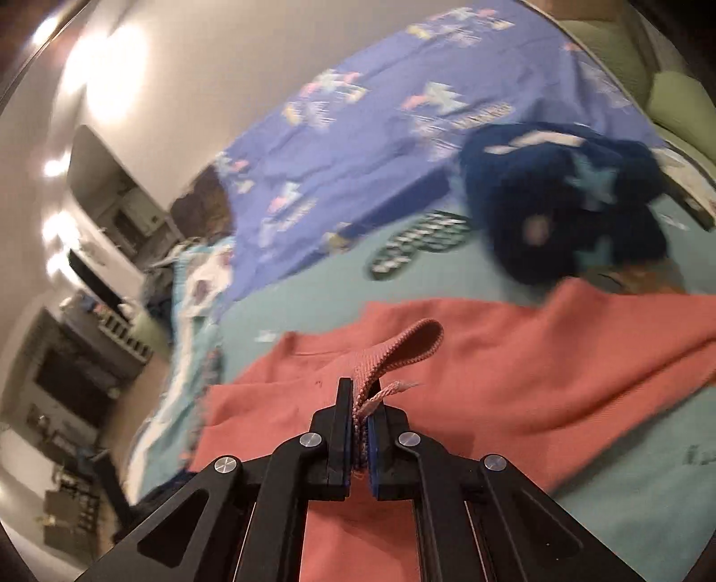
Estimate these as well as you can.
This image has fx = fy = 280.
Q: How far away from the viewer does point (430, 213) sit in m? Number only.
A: 0.377
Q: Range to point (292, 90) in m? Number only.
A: 0.828
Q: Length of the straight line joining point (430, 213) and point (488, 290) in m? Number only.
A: 0.200
